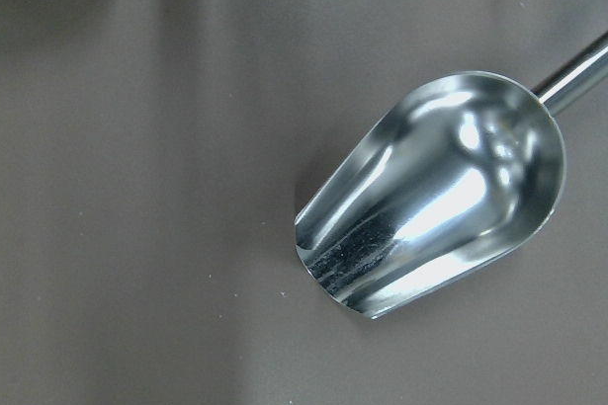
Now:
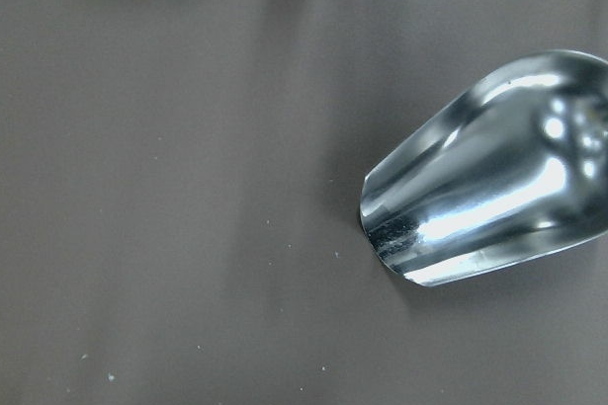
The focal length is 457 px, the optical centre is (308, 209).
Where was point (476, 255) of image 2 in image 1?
[414, 274]
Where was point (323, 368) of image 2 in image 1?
[291, 404]
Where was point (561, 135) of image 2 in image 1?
[477, 146]
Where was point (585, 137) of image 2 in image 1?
[499, 145]
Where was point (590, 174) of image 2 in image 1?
[507, 180]
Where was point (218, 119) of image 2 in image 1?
[136, 180]
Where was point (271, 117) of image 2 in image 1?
[190, 168]
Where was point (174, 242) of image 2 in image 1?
[119, 316]
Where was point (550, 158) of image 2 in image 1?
[470, 169]
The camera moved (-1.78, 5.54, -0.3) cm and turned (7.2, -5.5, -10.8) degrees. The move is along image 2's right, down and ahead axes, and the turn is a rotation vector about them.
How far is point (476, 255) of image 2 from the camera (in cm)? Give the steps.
In image 1: (414, 274)
Lens distortion: small
With the camera's turn undone = (414, 274) rotated by (-7.2, 5.5, 10.8) degrees = (444, 361)
Disparity in y = 361 − 255 = 106 px
Pixels from centre = 361 − 209 = 152 px
Depth = (focal length × move down − pixels from centre × move ahead) / disparity = (457 × 5.54 − 152 × (-0.3)) / 106 = (2531.78 − (-45.6)) / 106 = 2577.38 / 106 = 24.3 cm
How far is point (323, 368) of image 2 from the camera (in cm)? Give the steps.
In image 1: (291, 404)
Lens distortion: small
With the camera's turn undone = (291, 404) rotated by (-7.2, 5.5, 10.8) degrees = (291, 472)
Disparity in y = 472 − 368 = 104 px
Pixels from centre = 472 − 209 = 263 px
Depth = (focal length × move down − pixels from centre × move ahead) / disparity = (457 × 5.54 − 263 × (-0.3)) / 104 = (2531.78 − (-78.9)) / 104 = 2610.68 / 104 = 25.1 cm
